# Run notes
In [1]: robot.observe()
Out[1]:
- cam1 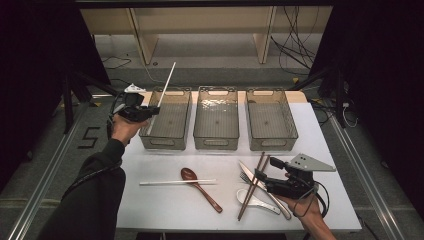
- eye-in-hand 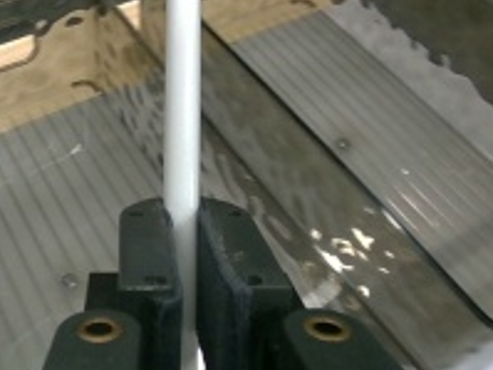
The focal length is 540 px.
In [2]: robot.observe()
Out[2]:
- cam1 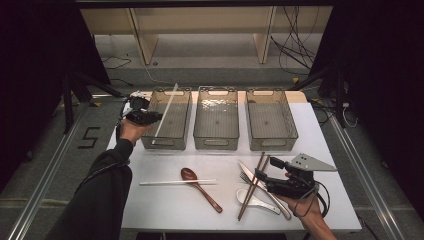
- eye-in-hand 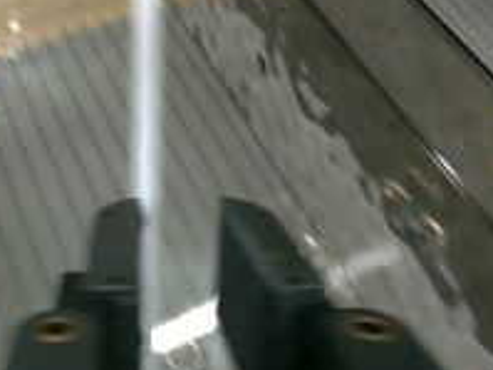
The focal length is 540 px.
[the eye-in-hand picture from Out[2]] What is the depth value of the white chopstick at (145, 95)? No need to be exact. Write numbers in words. Ten inches.
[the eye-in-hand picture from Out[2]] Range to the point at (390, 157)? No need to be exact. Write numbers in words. Seven inches.
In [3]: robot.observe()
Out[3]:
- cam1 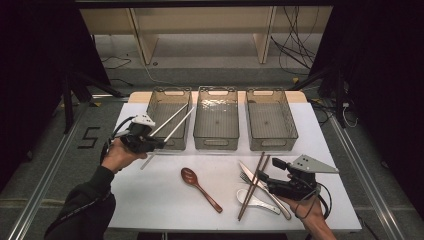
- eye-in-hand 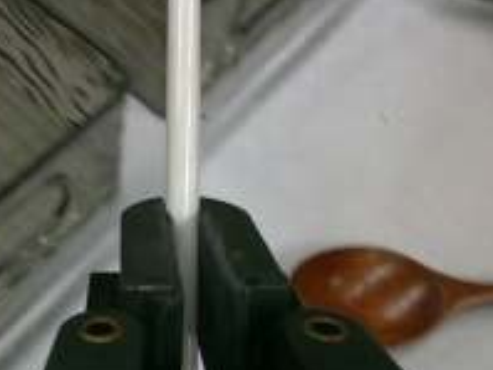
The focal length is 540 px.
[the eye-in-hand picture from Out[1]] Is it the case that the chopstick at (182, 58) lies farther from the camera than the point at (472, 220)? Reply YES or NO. NO.
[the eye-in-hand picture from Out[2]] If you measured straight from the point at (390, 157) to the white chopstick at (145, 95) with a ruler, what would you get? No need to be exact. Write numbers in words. Five inches.
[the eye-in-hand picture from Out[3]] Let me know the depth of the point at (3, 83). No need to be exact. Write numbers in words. Nine inches.
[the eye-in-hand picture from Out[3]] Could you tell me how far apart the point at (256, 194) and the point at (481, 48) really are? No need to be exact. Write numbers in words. Six inches.
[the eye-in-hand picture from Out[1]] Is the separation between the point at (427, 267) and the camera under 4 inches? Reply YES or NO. NO.
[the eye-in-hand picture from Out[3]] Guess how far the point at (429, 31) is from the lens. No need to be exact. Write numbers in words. Twelve inches.
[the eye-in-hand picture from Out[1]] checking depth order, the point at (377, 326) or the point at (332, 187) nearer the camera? The point at (377, 326).
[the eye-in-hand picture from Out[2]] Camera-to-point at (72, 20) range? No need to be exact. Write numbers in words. Ten inches.
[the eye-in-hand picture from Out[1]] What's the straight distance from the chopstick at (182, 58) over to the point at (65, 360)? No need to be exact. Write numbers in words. Two inches.
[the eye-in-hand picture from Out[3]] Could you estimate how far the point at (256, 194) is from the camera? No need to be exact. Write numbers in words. Ten inches.
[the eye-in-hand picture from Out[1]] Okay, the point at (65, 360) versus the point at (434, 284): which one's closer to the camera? The point at (65, 360).
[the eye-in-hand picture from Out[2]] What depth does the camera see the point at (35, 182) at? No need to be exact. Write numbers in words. Eight inches.
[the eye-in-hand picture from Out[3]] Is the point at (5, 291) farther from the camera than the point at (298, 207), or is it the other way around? The point at (298, 207).
